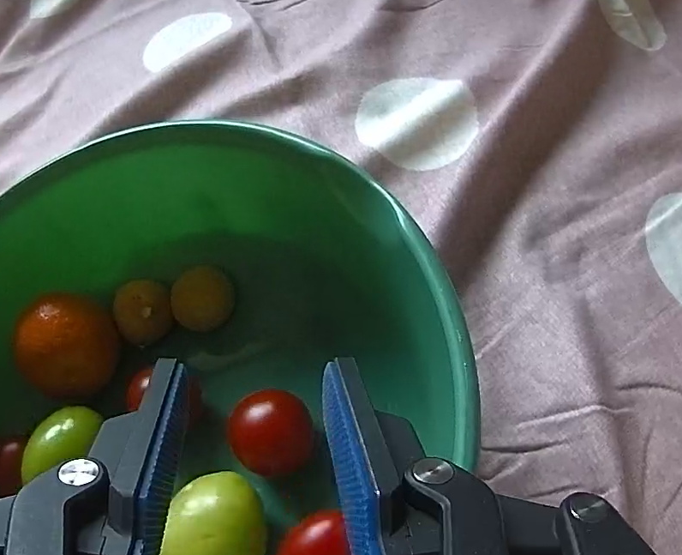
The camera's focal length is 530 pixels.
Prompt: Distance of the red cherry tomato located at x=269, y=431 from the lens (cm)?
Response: ~16.1 cm

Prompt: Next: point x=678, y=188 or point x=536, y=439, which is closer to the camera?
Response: point x=536, y=439

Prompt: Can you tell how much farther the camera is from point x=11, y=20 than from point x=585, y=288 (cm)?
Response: ~16.7 cm

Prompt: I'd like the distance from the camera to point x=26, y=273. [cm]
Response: ~18.6 cm

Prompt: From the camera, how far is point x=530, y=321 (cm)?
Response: ~19.3 cm

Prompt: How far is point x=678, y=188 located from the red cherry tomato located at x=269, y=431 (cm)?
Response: ~21.7 cm

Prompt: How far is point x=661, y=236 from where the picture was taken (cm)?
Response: ~20.7 cm

